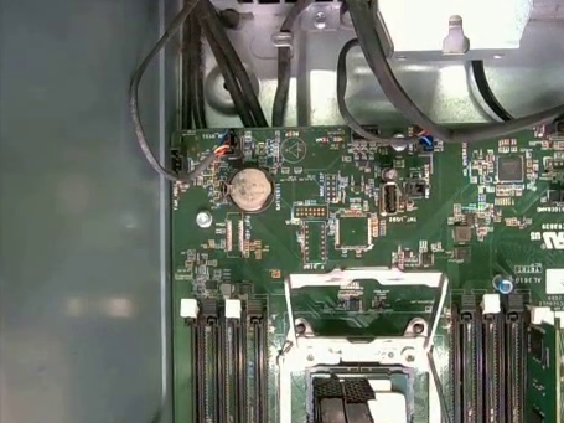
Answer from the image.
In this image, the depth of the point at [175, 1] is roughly 0.245 m.
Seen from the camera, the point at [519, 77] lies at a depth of 0.238 m.
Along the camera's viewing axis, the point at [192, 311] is 0.225 m out.
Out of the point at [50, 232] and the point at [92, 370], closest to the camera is the point at [50, 232].
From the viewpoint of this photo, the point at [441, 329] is 0.229 m away.
